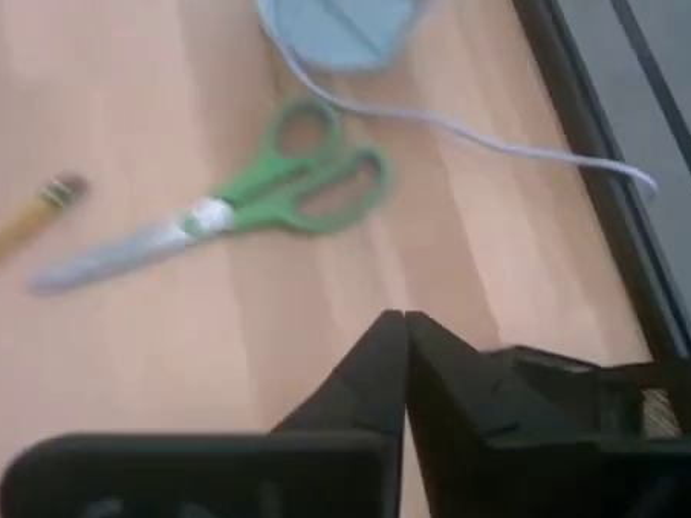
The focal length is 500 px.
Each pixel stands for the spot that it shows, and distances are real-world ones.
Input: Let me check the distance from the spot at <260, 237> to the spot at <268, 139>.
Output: about 0.057 meters
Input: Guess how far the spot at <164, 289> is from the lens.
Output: about 0.251 meters
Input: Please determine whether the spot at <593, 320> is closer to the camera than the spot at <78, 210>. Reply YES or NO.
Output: NO
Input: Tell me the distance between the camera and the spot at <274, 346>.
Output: about 0.255 meters
